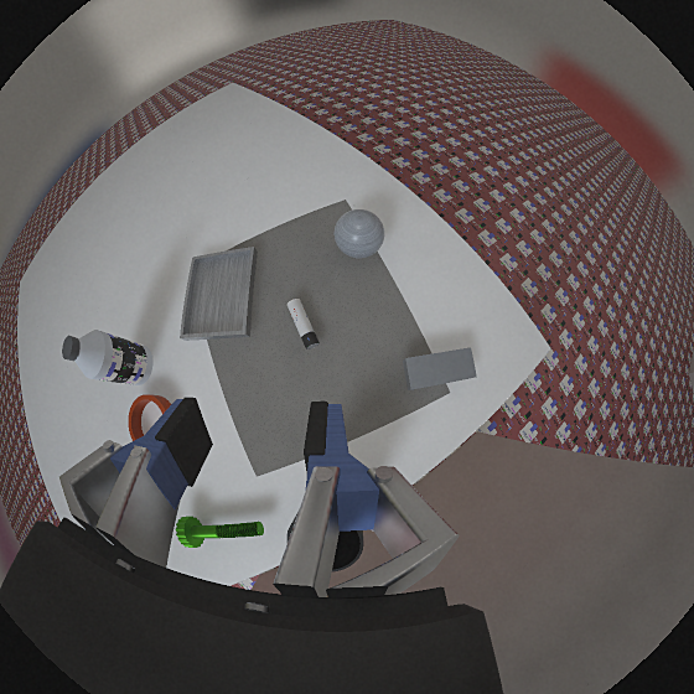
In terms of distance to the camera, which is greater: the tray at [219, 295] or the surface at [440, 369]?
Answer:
Out of the tray at [219, 295] and the surface at [440, 369], the one further from the camera is the tray at [219, 295].
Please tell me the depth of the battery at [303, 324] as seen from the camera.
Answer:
From the lens, the battery at [303, 324] is about 326 millimetres away.
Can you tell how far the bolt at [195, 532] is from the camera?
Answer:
The picture puts the bolt at [195, 532] at a depth of 263 millimetres.
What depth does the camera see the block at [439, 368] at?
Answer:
The distance between the lens and the block at [439, 368] is 307 millimetres.
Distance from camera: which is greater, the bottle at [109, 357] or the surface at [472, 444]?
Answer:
Between the bottle at [109, 357] and the surface at [472, 444], the more distant from the lens is the surface at [472, 444].
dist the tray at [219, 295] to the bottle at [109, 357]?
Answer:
In the real scene, the tray at [219, 295] and the bottle at [109, 357] are separated by 184 millimetres, point to point.
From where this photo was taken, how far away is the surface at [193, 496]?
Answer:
The surface at [193, 496] sits 304 millimetres from the camera.
